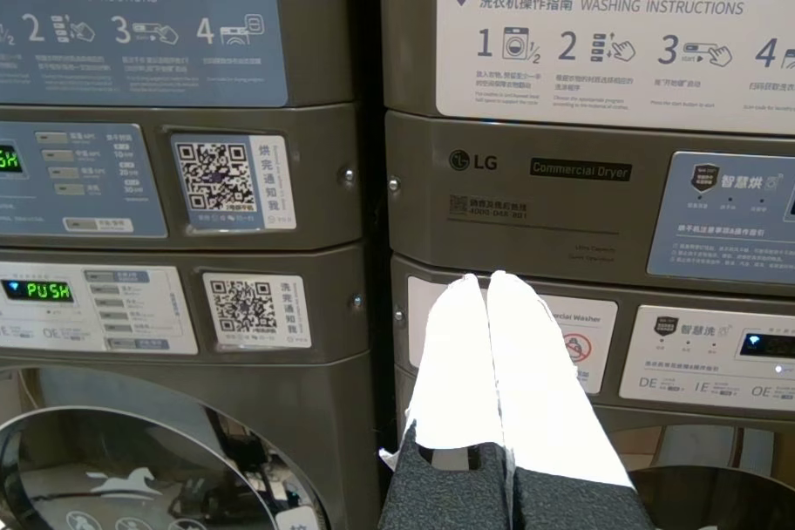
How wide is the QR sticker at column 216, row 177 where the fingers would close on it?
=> about 63 mm
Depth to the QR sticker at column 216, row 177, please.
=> about 500 mm
